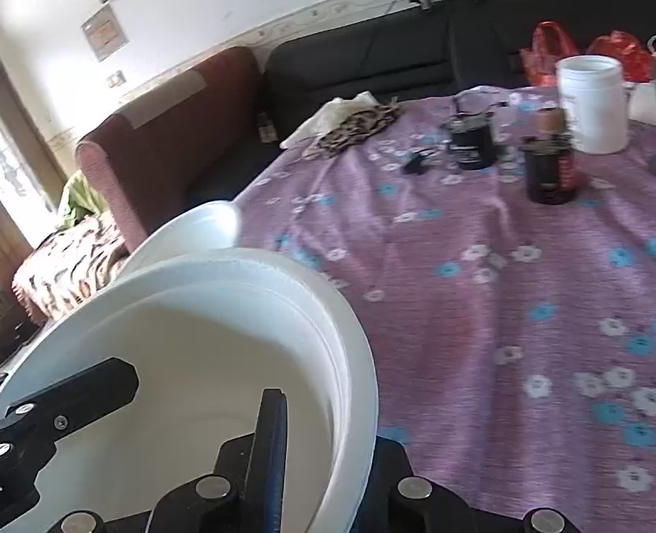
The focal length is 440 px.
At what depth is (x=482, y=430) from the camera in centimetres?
25.2

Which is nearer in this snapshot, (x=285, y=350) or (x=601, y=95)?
(x=285, y=350)

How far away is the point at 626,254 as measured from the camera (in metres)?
0.31

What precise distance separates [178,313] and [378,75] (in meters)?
1.59

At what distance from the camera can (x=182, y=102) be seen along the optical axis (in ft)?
5.07

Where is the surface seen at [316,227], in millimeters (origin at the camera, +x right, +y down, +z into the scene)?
(-14, -47, 529)

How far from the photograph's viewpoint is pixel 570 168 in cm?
38.4

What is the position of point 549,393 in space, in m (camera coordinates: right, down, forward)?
(0.148, 0.082, 0.254)

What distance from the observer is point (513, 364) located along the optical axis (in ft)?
0.93

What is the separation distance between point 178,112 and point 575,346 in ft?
5.25

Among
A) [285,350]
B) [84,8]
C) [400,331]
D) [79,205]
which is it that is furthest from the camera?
[79,205]

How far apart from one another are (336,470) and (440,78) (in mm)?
1598

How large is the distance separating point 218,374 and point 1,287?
333.3 centimetres

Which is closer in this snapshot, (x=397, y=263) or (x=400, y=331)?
(x=400, y=331)

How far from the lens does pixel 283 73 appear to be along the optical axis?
1.73 m

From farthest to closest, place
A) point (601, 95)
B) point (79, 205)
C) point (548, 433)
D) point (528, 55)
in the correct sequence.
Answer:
point (79, 205), point (528, 55), point (601, 95), point (548, 433)

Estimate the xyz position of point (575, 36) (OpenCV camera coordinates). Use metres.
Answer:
(0.829, -0.768, 1.133)

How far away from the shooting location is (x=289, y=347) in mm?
143

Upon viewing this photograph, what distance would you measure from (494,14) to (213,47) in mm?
1401

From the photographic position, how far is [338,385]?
0.10 metres

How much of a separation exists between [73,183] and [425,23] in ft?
7.41

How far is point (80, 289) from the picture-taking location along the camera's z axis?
1917 mm

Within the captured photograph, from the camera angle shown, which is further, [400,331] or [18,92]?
[18,92]
